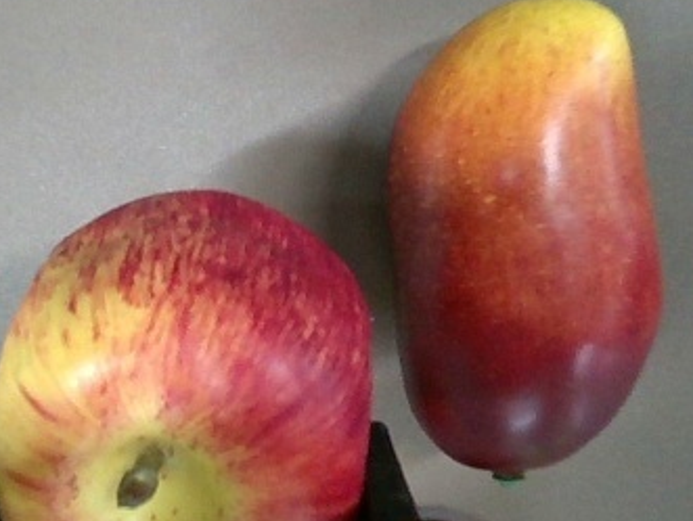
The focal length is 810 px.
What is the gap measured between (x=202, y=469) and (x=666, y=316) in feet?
0.568

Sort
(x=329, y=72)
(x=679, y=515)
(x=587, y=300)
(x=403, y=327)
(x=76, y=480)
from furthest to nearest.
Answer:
(x=679, y=515) > (x=329, y=72) > (x=403, y=327) > (x=587, y=300) > (x=76, y=480)

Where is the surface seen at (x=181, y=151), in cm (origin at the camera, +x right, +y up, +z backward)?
(-5.1, 3.3, -24.4)

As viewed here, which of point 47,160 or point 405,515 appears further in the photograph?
point 47,160

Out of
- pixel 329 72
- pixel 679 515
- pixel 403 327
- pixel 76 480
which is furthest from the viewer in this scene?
pixel 679 515

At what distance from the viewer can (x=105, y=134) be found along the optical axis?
243 mm

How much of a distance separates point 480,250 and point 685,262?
0.282 ft

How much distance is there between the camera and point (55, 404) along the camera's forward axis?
11.8cm

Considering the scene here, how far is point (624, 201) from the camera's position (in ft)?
0.654

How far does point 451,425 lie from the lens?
21.3 centimetres

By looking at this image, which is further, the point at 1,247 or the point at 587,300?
the point at 1,247

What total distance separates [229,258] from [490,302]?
8.5 cm

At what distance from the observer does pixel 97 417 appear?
11.8 cm

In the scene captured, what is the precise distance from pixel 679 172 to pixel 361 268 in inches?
3.71

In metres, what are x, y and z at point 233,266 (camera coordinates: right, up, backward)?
(-0.018, -0.001, -0.127)

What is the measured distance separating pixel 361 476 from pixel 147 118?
14.5 cm

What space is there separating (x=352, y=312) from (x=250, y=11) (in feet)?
0.426

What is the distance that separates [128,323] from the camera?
0.392 feet

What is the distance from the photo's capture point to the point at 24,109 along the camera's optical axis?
0.794 feet

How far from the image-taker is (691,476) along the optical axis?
26.2cm

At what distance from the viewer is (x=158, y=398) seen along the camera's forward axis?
11.8 centimetres

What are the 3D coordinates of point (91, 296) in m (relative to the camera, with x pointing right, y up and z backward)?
(-0.039, -0.006, -0.122)

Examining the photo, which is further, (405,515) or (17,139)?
(17,139)
